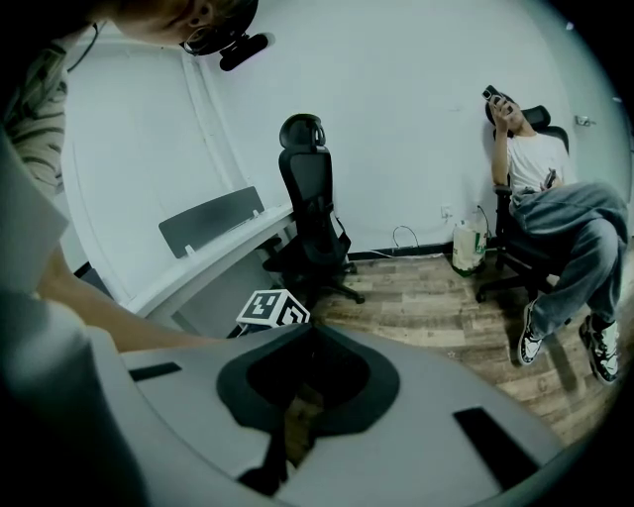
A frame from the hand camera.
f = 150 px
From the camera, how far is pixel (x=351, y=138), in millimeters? 905 mm
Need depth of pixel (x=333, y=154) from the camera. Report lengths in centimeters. 100.9 cm
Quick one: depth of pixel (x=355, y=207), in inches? 46.3 in
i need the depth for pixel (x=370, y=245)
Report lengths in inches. 51.5 in
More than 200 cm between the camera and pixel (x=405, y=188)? no
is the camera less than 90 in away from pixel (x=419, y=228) yes
